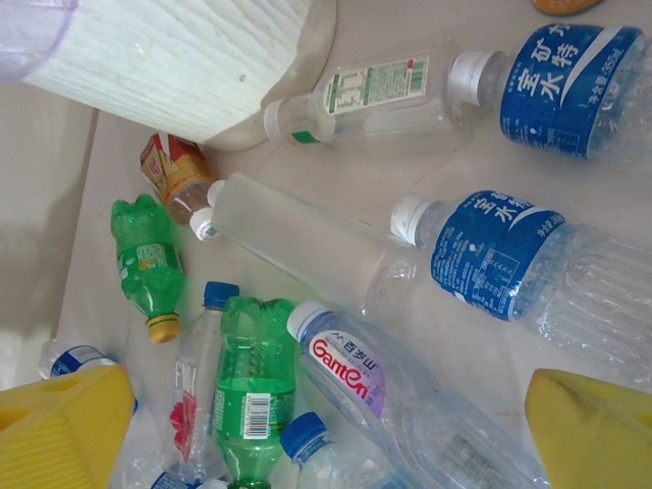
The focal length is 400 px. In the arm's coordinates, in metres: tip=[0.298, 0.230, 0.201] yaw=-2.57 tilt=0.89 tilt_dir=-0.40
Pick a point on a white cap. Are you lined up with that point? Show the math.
White cap: at (309, 310)
Where the gripper would land, going straight down: (503, 357)
Offset right in the picture: about -0.120 m
Offset up in the picture: about 0.031 m
Picture right, in the arm's axes = (cos(yaw), sin(yaw)) = (cos(-2.57), sin(-2.57)) = (-0.841, -0.541)
Picture up, in the arm's axes = (-sin(yaw), cos(yaw)) = (0.541, -0.841)
Move = offset right * picture right + offset up * picture up = -0.120 * (-0.841, -0.541) + 0.031 * (0.541, -0.841) = (0.118, 0.039) m
Target = tip + move = (0.298, 0.230) + (0.118, 0.039) = (0.416, 0.269) m
Distance to move = sqrt(0.118^2 + 0.039^2) = 0.124 m
Lined up (within 0.02 m)? 0.124 >= 0.02, so no
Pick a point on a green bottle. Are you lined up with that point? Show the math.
Green bottle: at (255, 389)
Where the gripper would land, going straight down: (503, 357)
Offset right in the picture: about -0.157 m
Offset up in the picture: about -0.025 m
Picture right, in the arm's axes = (cos(yaw), sin(yaw)) = (cos(-2.57), sin(-2.57)) = (-0.841, -0.541)
Picture up, in the arm's axes = (-sin(yaw), cos(yaw)) = (0.541, -0.841)
Move = offset right * picture right + offset up * picture up = -0.157 * (-0.841, -0.541) + (-0.025) * (0.541, -0.841) = (0.119, 0.106) m
Target = tip + move = (0.298, 0.230) + (0.119, 0.106) = (0.417, 0.336) m
Distance to move = sqrt(0.119^2 + 0.106^2) = 0.159 m
Lined up (within 0.02 m)? 0.159 >= 0.02, so no
